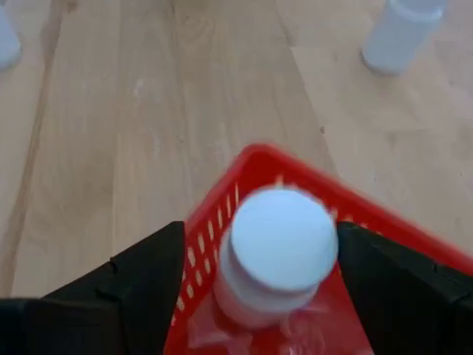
From the image, the width of the white cap at (284,241) is estimated at 3.5 cm.
The distance separating the bottle at (409,19) and the white cap at (284,241) is roughly 21.6 cm.
The estimated depth of the bottle at (409,19) from the camera is 22.6 cm.
